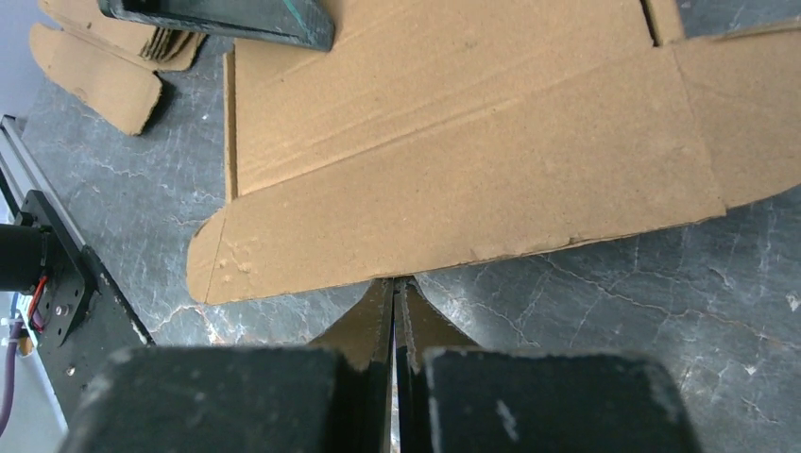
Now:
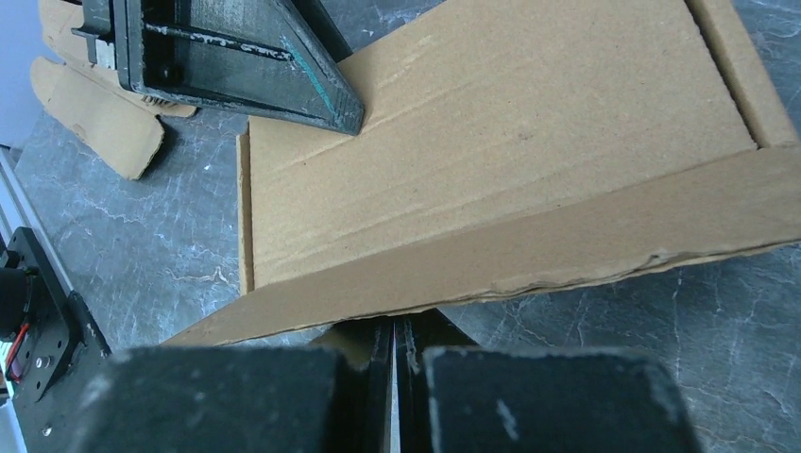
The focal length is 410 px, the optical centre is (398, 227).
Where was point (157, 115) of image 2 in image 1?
[154, 71]
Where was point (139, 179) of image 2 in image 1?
[141, 134]
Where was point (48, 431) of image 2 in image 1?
[72, 371]
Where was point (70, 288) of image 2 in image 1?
[82, 243]
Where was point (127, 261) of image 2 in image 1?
[134, 213]
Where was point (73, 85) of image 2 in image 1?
[71, 49]
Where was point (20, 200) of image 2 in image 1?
[29, 166]
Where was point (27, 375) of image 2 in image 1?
[49, 323]
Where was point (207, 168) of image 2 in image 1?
[205, 118]
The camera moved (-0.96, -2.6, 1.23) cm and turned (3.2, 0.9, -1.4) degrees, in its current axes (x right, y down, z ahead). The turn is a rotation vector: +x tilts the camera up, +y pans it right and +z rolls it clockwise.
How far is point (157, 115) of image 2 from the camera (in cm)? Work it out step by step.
Same point in image 1: (154, 71)
Lens distortion: small
Corrected for the turn = (154, 71) rotated by (-3.2, -0.9, 1.4) degrees = (154, 89)
Shift in y = 89 - 115 = -26 px
Pixels from centre = 89 - 227 = -138 px
Depth = (focal length × move down - pixels from centre × move ahead) / shift = (410 × (-2.6) - (-138) × 1.23) / (-26) = (-1066 - (-169.74)) / (-26) = -896.26 / (-26) = 34.5 cm
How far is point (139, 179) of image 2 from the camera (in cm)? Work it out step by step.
Same point in image 1: (141, 134)
Lens distortion: small
Corrected for the turn = (141, 134) rotated by (-3.2, -0.9, 1.4) degrees = (137, 151)
Shift in y = 151 - 179 = -28 px
Pixels from centre = 151 - 227 = -76 px
Depth = (focal length × move down - pixels from centre × move ahead) / shift = (410 × (-2.6) - (-76) × 1.23) / (-28) = (-1066 - (-93.48)) / (-28) = -972.52 / (-28) = 34.7 cm
